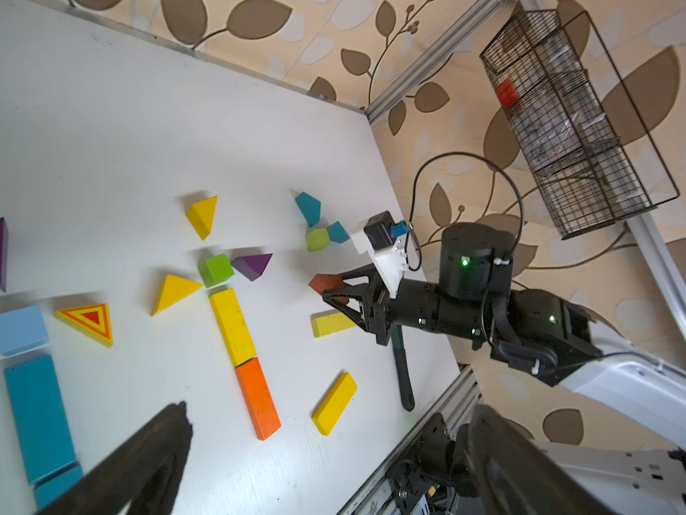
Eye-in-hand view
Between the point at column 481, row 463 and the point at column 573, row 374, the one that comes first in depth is the point at column 481, row 463.
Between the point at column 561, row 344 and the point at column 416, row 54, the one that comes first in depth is the point at column 561, row 344.
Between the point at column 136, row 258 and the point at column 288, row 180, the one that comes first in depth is the point at column 136, row 258.
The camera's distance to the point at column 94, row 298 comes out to 28.7 cm.
